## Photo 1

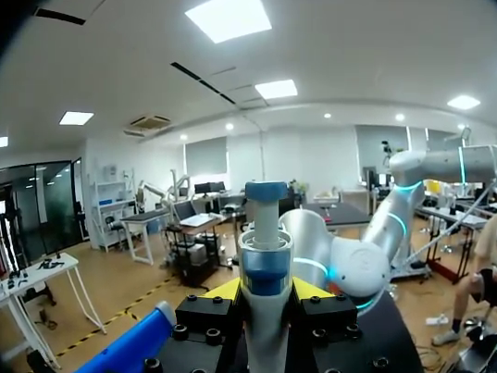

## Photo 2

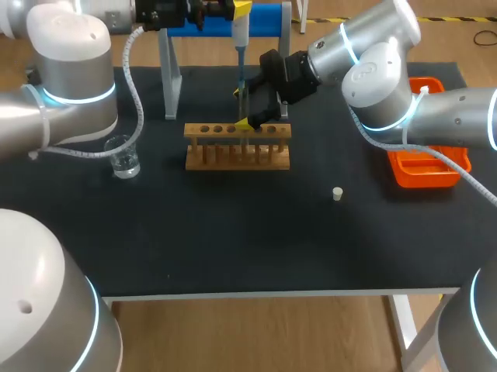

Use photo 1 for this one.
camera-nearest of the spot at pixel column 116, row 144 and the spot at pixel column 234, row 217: The spot at pixel column 234, row 217.
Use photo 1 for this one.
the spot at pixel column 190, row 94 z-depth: 9.3 feet.
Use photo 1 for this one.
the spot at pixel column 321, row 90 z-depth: 9.5 feet.
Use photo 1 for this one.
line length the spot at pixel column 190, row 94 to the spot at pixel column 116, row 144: 9.2 feet.
